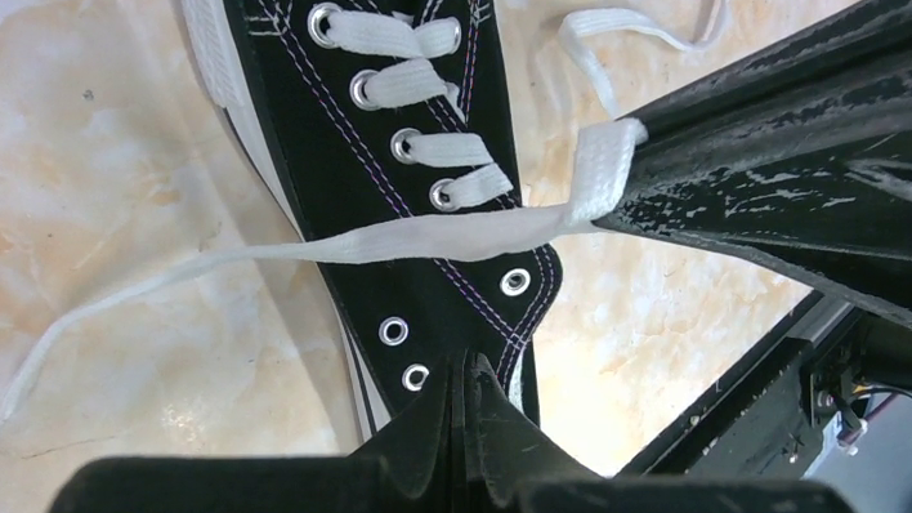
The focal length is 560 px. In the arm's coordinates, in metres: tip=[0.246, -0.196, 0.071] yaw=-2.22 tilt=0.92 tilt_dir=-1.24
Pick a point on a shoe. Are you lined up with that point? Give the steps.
Shoe: at (352, 70)
Spot straight below the gripper: (414, 349)
Offset right in the picture ≈ -0.023 m
Offset up in the picture ≈ 0.075 m
Picture right, in the arm's axes = (cos(yaw), sin(yaw)) = (cos(-2.22), sin(-2.22)) = (-0.605, -0.797)
Picture up, in the arm's axes = (-sin(yaw), cos(yaw)) = (0.797, -0.605)
Move = offset right * picture right + offset up * picture up = -0.023 * (-0.605, -0.797) + 0.075 * (0.797, -0.605) = (0.074, -0.027) m
New position = tip + move = (0.246, -0.196) + (0.074, -0.027) = (0.320, -0.223) m
Distance to move = sqrt(0.074^2 + (-0.027)^2) = 0.079 m
Lined up (within 0.02 m)? 0.079 >= 0.02, so no
